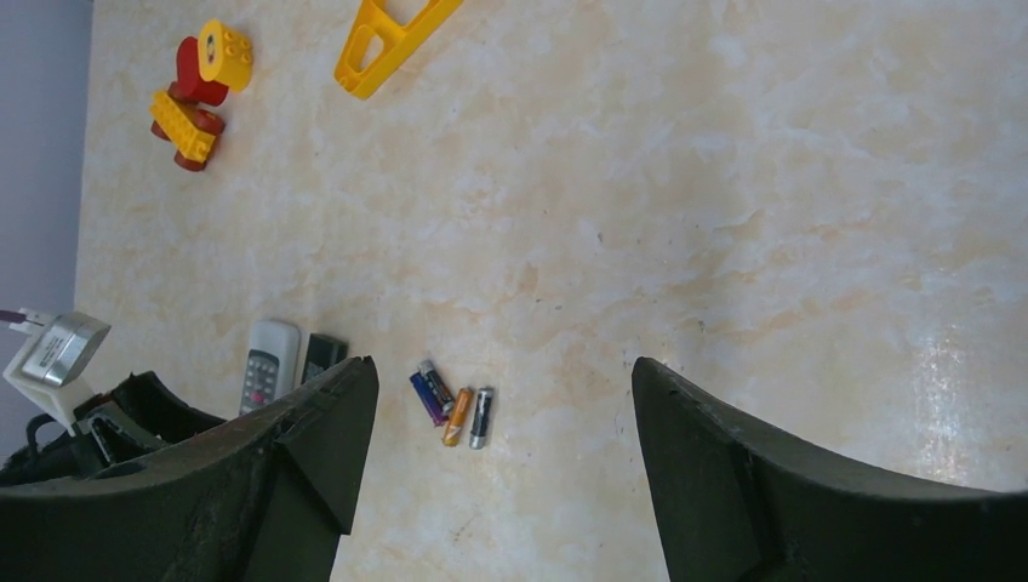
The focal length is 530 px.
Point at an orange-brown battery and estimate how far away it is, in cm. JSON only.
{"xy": [458, 415], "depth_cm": 37.7}
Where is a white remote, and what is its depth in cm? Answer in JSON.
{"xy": [273, 354], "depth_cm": 46.5}
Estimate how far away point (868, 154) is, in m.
0.274
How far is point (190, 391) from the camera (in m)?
0.548
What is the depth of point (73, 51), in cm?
73.4
